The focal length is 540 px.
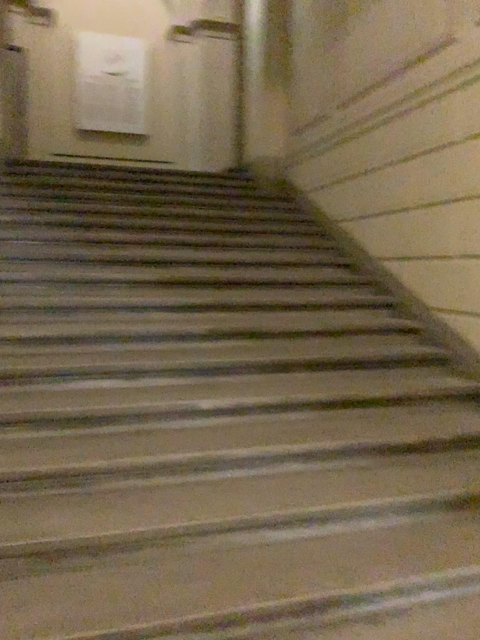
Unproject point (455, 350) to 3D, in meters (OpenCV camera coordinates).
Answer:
(1.30, 0.19, 3.25)

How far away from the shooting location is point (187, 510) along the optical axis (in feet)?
6.61

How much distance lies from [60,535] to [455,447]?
1.84 metres

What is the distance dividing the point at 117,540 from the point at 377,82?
385 cm

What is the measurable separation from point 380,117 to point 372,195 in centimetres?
60

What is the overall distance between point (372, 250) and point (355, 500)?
2504 mm

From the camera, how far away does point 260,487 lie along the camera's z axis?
2174 mm

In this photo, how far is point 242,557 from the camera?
1932mm

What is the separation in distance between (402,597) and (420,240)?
248cm

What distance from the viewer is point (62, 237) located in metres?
4.12

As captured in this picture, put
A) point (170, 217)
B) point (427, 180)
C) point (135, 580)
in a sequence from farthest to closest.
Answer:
point (170, 217), point (427, 180), point (135, 580)

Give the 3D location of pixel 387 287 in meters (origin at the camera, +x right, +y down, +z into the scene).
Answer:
(1.09, -0.23, 3.99)

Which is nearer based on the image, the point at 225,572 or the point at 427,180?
the point at 225,572

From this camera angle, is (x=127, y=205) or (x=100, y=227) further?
(x=127, y=205)

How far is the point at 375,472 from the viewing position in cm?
238

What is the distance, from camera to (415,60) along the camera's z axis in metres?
3.78

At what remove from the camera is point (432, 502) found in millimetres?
2273

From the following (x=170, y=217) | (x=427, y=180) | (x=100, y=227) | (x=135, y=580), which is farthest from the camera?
(x=170, y=217)

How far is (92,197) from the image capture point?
484 cm

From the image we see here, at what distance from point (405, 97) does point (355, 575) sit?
330cm

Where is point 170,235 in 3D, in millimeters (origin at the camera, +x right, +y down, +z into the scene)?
(-572, -670, 4316)

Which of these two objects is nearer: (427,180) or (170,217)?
(427,180)

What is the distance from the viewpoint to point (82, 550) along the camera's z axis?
6.28 feet
